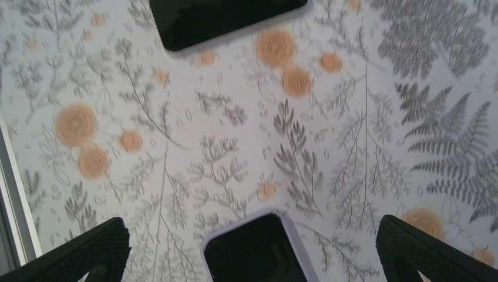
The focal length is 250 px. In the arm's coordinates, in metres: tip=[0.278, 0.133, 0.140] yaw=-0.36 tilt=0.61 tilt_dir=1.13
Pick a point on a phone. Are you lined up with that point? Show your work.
Phone: at (192, 20)
Where the gripper would land, going straight down: (249, 205)
Gap right in the picture ≈ -0.053 m
Gap up in the picture ≈ 0.173 m
Picture right, in the arm's axes = (cos(yaw), sin(yaw)) = (cos(-0.36), sin(-0.36)) = (0.936, -0.352)
Picture up, in the arm's axes = (-sin(yaw), cos(yaw)) = (0.352, 0.936)
Move = gap right · picture right + gap up · picture up = -0.053 · (0.936, -0.352) + 0.173 · (0.352, 0.936) = (0.011, 0.181) m
Target = tip + move = (0.278, 0.133) + (0.011, 0.181) = (0.289, 0.314) m
Distance to move = √(0.011² + 0.181²) = 0.181 m
Lined up (within 0.02 m)? 0.181 ≥ 0.02, so no
